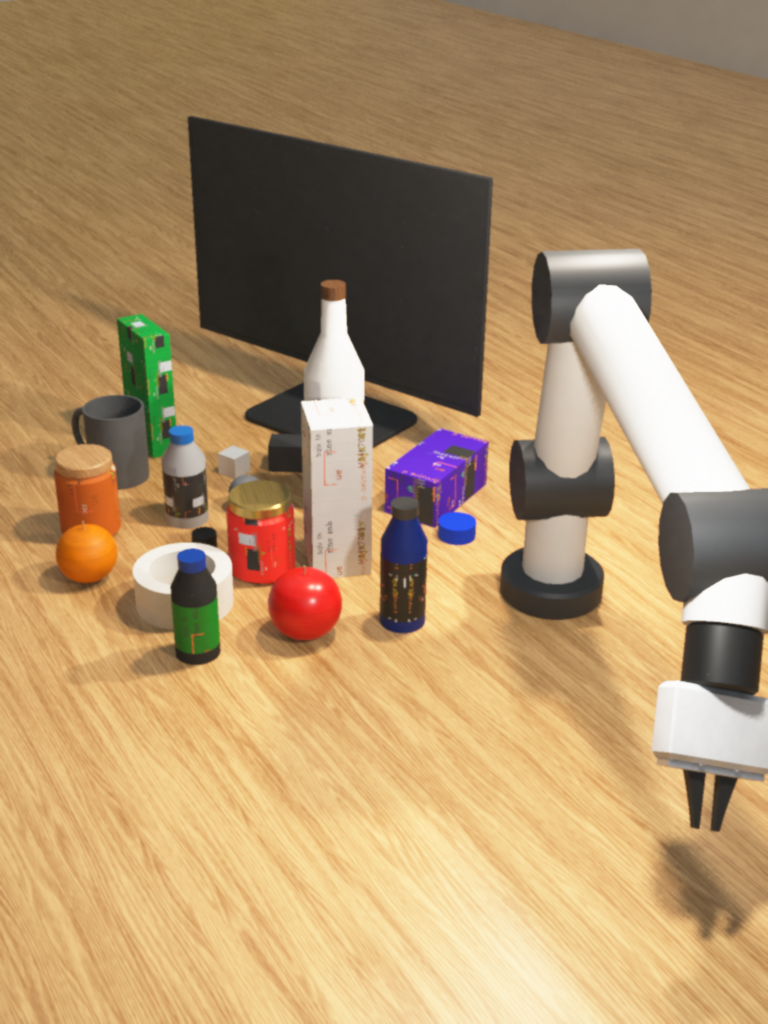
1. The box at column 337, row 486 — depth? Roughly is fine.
roughly 1.5 metres
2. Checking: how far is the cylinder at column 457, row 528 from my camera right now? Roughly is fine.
roughly 1.6 metres
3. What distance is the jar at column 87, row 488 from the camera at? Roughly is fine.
roughly 1.6 metres
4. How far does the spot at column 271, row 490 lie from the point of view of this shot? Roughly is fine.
roughly 1.5 metres
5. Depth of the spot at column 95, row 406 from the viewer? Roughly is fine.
roughly 1.8 metres
